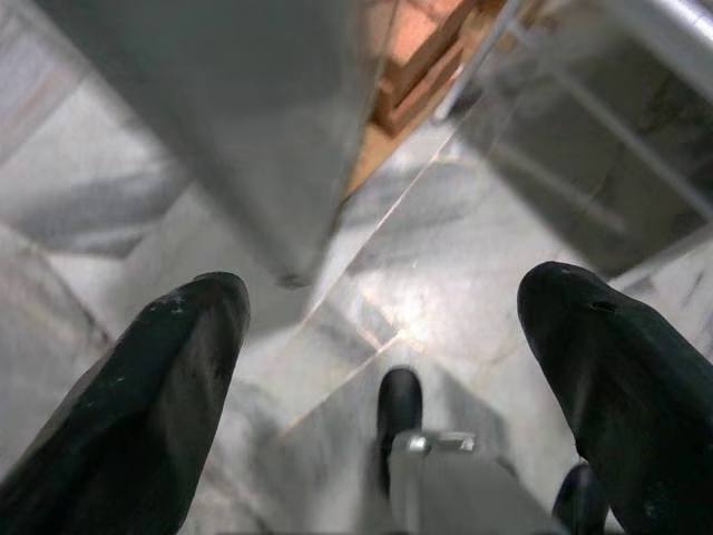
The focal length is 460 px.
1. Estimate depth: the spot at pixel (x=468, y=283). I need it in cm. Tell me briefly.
Looks like 72.7cm.
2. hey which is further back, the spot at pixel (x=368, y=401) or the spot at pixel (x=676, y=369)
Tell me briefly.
I'd go with the spot at pixel (x=368, y=401).
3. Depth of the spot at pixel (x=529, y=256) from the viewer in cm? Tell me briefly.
The camera is 73.3cm from the spot at pixel (x=529, y=256).
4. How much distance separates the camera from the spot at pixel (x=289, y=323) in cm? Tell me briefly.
Estimated at 72.6cm.
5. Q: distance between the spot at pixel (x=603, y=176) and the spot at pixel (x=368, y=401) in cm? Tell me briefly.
approx 53.7cm
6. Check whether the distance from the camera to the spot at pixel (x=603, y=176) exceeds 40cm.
Yes.
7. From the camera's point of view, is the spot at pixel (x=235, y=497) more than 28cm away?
Yes.
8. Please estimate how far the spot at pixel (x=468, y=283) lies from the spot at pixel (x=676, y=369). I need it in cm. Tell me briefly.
Looks like 67.9cm.
